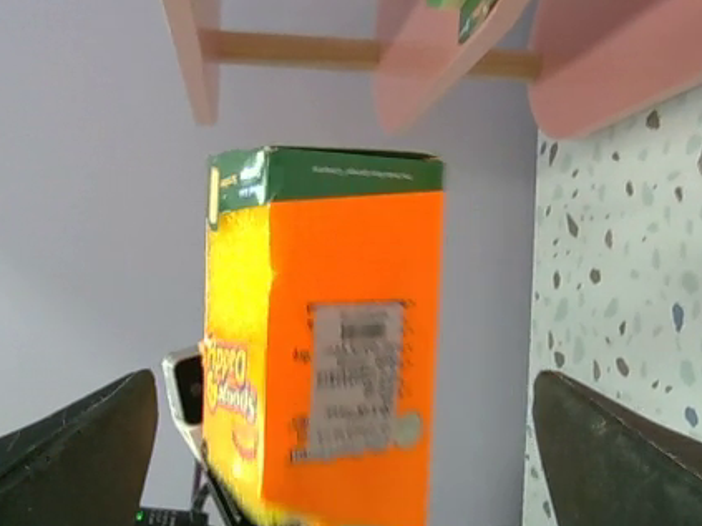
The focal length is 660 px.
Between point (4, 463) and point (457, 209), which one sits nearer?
point (4, 463)

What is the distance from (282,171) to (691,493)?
150 mm

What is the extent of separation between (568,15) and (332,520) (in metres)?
0.549

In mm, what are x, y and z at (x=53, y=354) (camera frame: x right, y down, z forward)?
(-325, 100, 706)

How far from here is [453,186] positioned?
0.759 meters

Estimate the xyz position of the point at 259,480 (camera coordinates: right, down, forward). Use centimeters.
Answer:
(-2.9, 6.9, 20.4)

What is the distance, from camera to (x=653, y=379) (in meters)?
0.508

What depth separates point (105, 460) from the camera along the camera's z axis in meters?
0.115

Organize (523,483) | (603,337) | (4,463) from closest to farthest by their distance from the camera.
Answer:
1. (4,463)
2. (603,337)
3. (523,483)

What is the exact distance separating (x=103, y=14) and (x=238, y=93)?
0.160 meters

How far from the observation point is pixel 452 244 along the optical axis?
761 millimetres

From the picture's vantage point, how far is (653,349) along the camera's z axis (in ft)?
1.672

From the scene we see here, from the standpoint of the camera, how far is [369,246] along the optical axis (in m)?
0.214

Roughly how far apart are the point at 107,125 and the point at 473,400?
20.35 inches

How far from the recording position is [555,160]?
0.687 metres

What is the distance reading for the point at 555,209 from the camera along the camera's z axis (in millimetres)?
682

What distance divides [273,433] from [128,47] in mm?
613

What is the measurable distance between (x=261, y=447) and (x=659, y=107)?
0.449 metres

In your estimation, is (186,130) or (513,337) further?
(513,337)

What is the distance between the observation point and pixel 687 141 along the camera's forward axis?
47.9cm

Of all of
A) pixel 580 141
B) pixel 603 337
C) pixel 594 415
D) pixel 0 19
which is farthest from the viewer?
pixel 0 19

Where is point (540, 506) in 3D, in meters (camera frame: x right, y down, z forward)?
(0.206, 0.265, 0.691)

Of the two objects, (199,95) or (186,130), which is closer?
(199,95)
